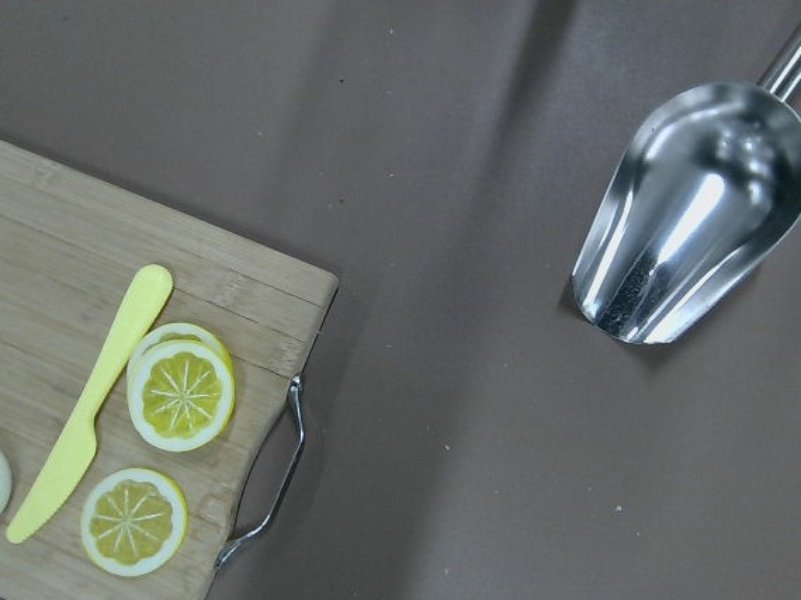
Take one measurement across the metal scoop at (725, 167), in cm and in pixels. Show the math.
True size: about 9.5 cm
Edge pixels: (661, 107), (791, 229)
Size in pixels = sqrt((791 - 661)^2 + (229 - 107)^2) = 178 px
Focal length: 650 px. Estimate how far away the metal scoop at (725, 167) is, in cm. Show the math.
Distance from the camera = focal length * true size / size in pixels = 650 * 9.5 / 178 = 34.7 cm
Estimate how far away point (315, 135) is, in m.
0.40
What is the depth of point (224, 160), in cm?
39.8
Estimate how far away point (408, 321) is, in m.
0.38
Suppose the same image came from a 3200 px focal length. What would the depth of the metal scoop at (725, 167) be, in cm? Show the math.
Distance from the camera = focal length * true size / size in pixels = 3200 * 9.5 / 178 = 170.8 cm
